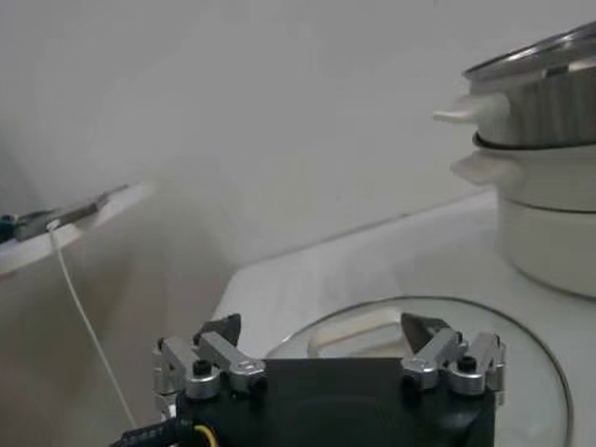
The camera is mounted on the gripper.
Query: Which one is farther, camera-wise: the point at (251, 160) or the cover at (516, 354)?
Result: the point at (251, 160)
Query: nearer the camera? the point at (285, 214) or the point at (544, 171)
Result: the point at (544, 171)
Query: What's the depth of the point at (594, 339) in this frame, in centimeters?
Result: about 31.0 cm
